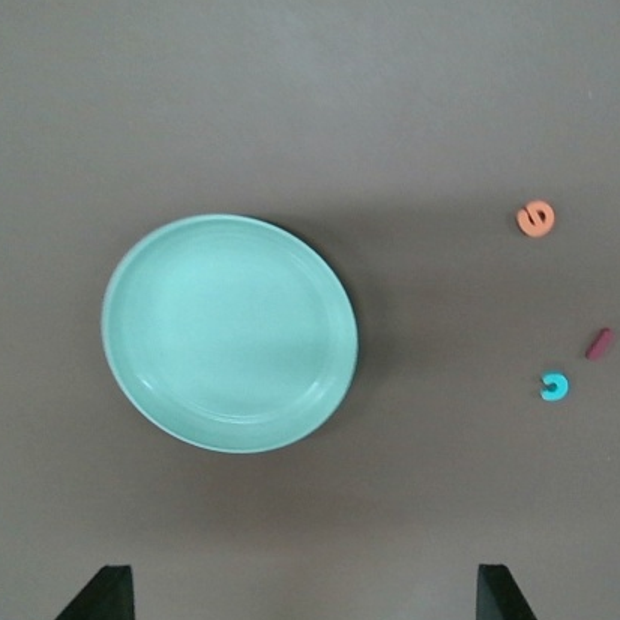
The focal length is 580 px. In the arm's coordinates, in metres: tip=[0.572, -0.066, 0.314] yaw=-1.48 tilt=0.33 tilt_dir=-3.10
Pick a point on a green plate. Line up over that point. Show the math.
Green plate: pixel (230, 322)
Where the gripper would land: (335, 279)
Gap right in the image ≈ -0.087 m
Gap up in the image ≈ -0.040 m
Image right, in the arm's axes = (cos(yaw), sin(yaw)) = (cos(-1.48), sin(-1.48)) = (0.091, -0.996)
Image up, in the arm's axes = (-sin(yaw), cos(yaw)) = (0.996, 0.091)
Move = gap right × image right + gap up × image up = -0.087 × (0.091, -0.996) + (-0.040) × (0.996, 0.091) = (-0.048, 0.083) m
Goal = tip + move = (0.572, -0.066) + (-0.048, 0.083) = (0.524, 0.017) m
Length of the move = √((-0.048)² + 0.083²) = 0.096 m
Already lined up (within 0.02 m)? 0.096 ≥ 0.02, so no
